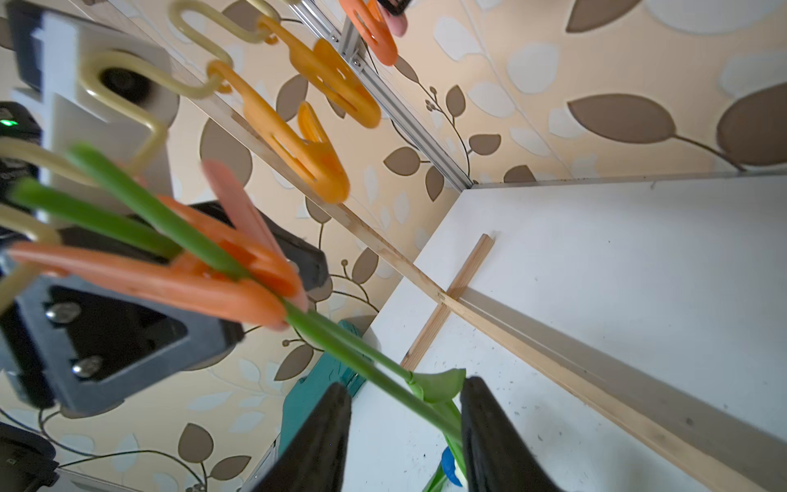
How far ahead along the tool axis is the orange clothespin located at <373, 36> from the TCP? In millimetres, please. 166 millimetres along the approach axis.
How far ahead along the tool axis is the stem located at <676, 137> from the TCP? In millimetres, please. 239 millimetres along the approach axis.
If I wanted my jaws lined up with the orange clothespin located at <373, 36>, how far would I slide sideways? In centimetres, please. Should be 2.0 centimetres left.
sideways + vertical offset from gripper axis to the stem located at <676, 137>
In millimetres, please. To center the stem located at <676, 137> on the tool axis, the gripper moves 284 millimetres right and 50 millimetres up.
